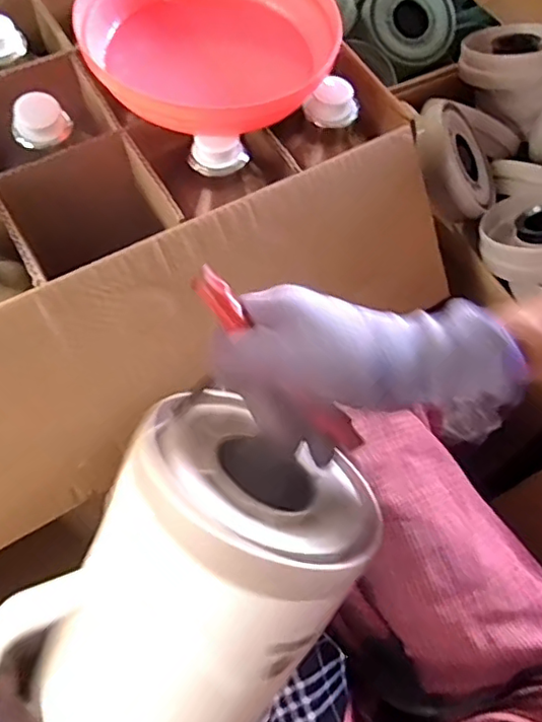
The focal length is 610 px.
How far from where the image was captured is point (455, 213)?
66.6 cm

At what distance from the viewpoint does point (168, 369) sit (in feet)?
1.736

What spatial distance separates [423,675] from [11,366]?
1.274 feet

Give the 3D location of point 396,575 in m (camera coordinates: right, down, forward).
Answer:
(0.092, 0.156, 0.459)

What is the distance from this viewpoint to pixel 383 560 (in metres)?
0.459

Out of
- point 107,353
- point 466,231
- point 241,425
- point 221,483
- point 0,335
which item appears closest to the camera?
point 221,483

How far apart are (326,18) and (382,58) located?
333 mm

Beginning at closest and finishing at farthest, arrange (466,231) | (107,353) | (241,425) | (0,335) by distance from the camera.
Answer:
1. (241,425)
2. (0,335)
3. (107,353)
4. (466,231)

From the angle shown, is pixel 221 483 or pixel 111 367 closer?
pixel 221 483

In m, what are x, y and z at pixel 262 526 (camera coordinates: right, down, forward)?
(-0.004, 0.076, 0.288)

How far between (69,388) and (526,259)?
0.449 m

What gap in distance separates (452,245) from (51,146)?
439mm

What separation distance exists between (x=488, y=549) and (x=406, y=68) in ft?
2.241

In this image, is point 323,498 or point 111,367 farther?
point 111,367

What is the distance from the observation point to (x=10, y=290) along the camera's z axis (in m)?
0.510

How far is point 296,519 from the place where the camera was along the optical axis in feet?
0.991

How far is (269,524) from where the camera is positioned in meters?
0.292

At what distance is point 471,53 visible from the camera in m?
0.762

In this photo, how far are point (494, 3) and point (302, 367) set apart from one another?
2.867 ft

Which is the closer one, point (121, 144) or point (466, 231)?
point (121, 144)

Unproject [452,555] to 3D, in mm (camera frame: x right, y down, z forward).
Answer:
(134, 142, 462)

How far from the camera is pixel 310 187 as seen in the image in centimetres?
52.7

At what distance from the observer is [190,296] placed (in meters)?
0.512
